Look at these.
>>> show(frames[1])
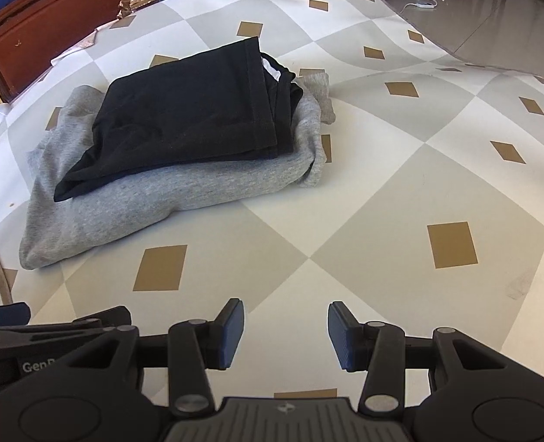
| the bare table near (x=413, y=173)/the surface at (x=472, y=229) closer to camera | the surface at (x=472, y=229) |
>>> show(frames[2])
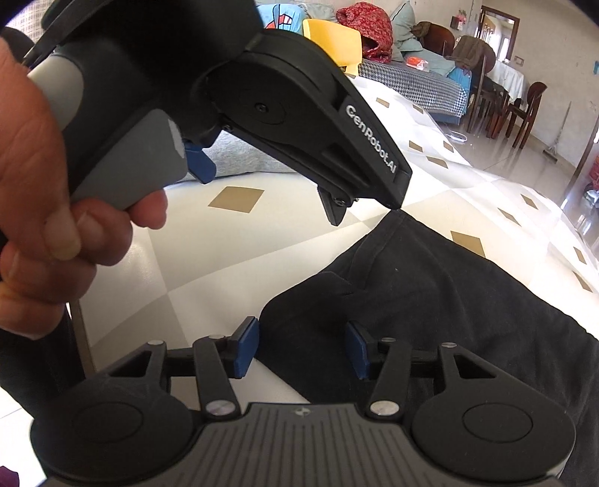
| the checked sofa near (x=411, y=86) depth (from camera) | 1207 mm |
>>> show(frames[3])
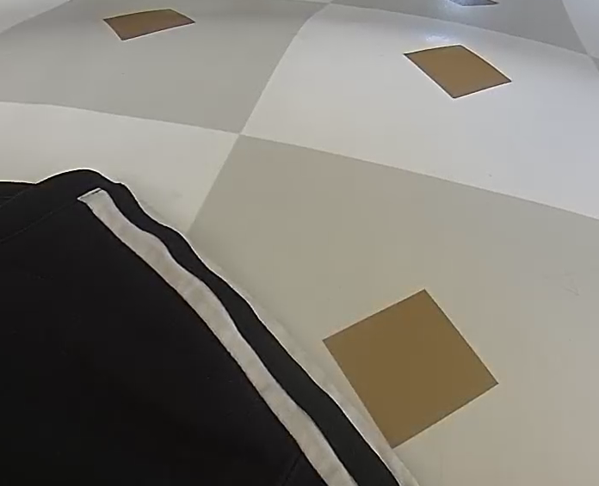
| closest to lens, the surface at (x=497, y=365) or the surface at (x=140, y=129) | the surface at (x=497, y=365) |
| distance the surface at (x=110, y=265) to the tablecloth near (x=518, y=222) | 158 mm |
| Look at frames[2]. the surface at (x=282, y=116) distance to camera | 86 mm |
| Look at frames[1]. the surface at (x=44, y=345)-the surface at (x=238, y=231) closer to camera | the surface at (x=44, y=345) |
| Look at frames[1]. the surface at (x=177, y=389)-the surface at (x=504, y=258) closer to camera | the surface at (x=177, y=389) |
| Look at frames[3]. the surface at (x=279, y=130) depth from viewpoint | 280 mm |
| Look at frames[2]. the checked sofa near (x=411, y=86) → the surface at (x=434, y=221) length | 1355 mm |
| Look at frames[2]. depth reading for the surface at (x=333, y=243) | 236 mm |
